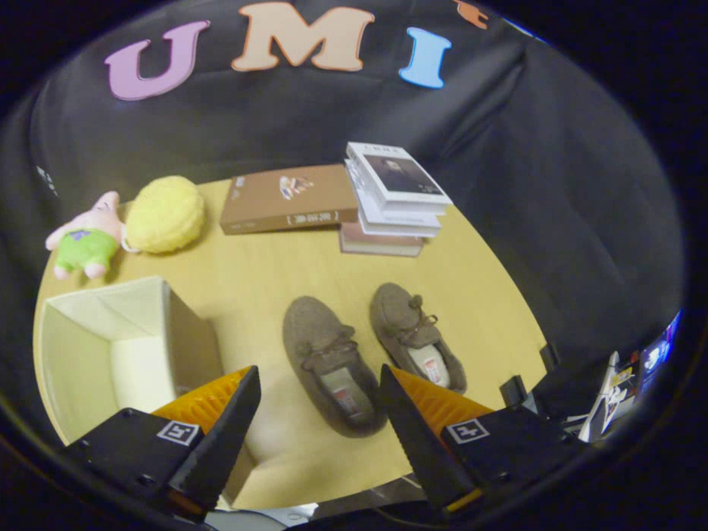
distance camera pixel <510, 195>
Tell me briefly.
Pixel <510, 195> lies at roughly 87.3 centimetres from the camera.
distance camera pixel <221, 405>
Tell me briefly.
Pixel <221, 405> lies at roughly 8.3 centimetres from the camera.
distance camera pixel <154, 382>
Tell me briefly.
Pixel <154, 382> lies at roughly 22.2 centimetres from the camera.
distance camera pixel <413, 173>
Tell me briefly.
Pixel <413, 173> lies at roughly 54.4 centimetres from the camera.
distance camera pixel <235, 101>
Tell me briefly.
Pixel <235, 101> lies at roughly 46.6 centimetres from the camera.
